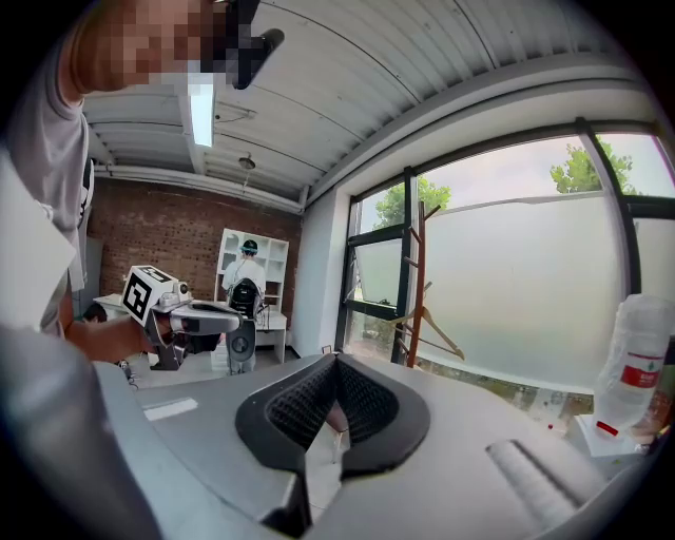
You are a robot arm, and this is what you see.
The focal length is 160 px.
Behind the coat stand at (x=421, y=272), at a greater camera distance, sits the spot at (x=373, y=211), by 141 centimetres.
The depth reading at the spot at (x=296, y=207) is 257 centimetres.
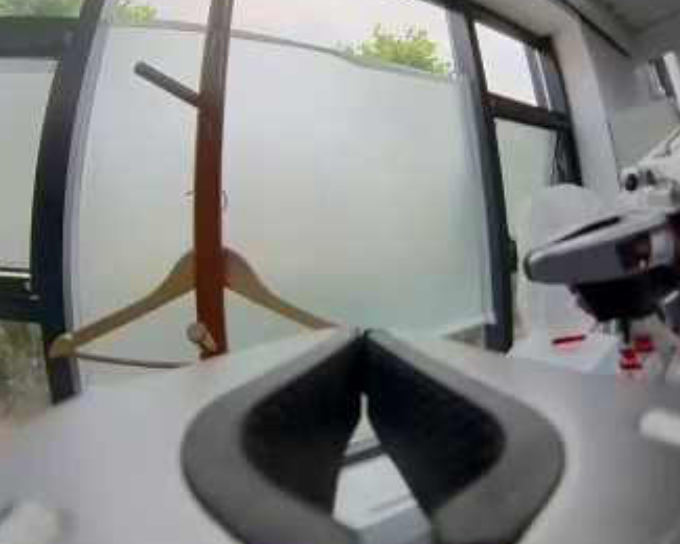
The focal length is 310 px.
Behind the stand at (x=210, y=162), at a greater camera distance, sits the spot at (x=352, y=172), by 85 centimetres.
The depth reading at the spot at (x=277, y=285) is 111 centimetres.
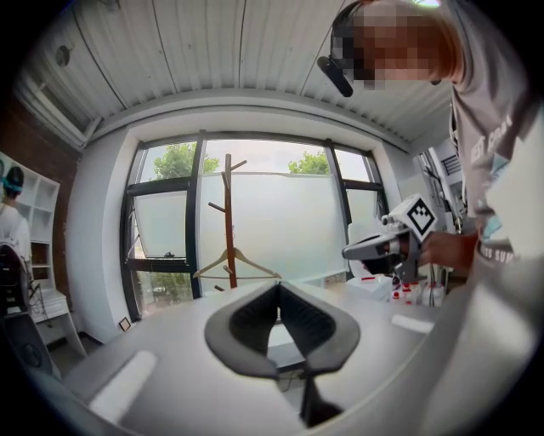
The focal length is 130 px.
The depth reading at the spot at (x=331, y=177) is 157 centimetres.
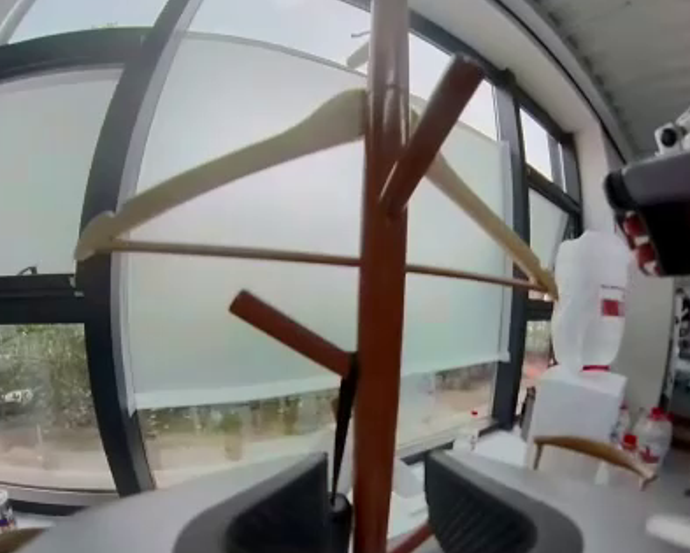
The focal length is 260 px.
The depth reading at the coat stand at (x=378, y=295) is 17 centimetres.
